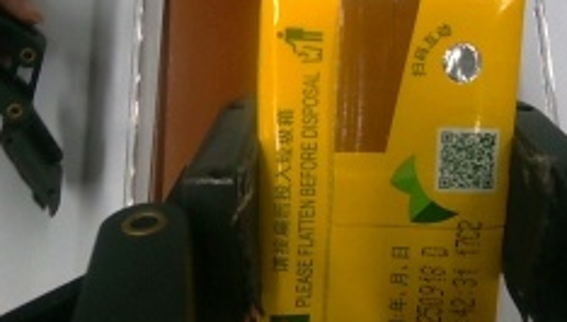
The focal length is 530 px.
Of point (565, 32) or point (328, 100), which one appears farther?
point (565, 32)

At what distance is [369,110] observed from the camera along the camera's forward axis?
8.1 cm

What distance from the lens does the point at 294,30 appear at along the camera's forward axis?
79 mm

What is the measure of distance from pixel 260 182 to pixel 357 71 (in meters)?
0.02

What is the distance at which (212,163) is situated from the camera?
0.257 feet

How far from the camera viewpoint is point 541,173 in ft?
0.24

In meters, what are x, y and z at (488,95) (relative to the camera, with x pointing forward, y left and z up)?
(0.080, -0.032, 0.010)

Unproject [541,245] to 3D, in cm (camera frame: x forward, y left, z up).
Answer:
(7.3, -3.6, -1.2)

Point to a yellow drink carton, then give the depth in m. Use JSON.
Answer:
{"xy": [388, 185], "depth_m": 0.084}

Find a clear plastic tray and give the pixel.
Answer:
(536,3)

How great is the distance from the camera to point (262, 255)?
3.49 inches

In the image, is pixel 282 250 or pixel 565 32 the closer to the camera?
pixel 282 250

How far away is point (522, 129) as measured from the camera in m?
0.08

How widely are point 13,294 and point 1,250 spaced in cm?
2.0

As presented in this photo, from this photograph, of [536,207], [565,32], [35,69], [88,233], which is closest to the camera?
[536,207]

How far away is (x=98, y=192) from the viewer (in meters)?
0.25

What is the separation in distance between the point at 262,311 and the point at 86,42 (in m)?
0.21

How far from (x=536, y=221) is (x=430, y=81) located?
2.6cm

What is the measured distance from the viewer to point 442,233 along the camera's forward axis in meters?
0.09
